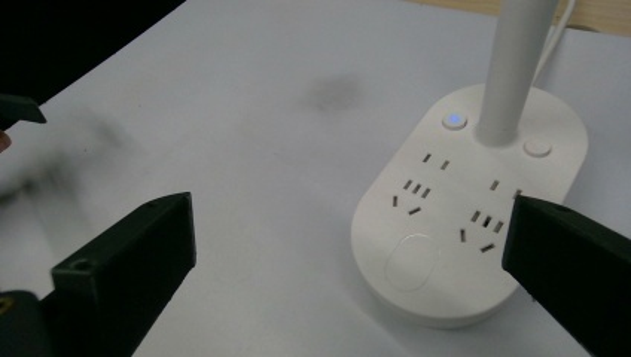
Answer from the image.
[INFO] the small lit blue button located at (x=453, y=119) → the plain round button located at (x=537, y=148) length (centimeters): 5
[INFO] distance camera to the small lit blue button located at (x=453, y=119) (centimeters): 22
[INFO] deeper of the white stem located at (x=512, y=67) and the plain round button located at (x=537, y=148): plain round button
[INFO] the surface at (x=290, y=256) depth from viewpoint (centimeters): 24
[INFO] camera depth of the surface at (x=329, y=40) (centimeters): 37
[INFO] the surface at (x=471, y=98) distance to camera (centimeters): 23
